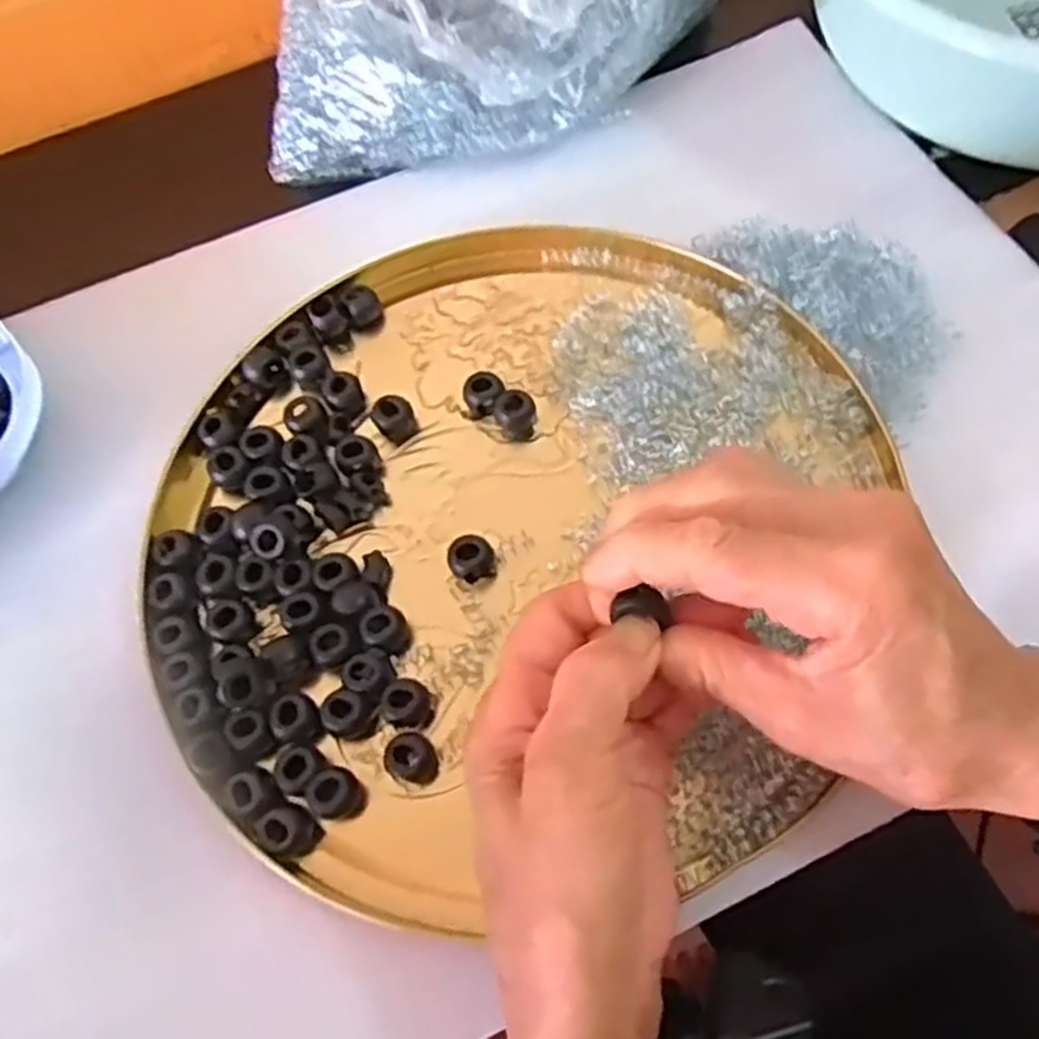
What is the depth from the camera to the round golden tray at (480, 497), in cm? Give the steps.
Edges: (157, 487), (905, 482)
Real size across the line of sight ≈ 30.1 cm
Apparent size = √((905 - 157)² + (487 - 482)²) = 748 px
Focal length ≈ 860 px
Distance = focal length · real size / apparent size = 860 · 30.1 / 748 = 34.6 cm
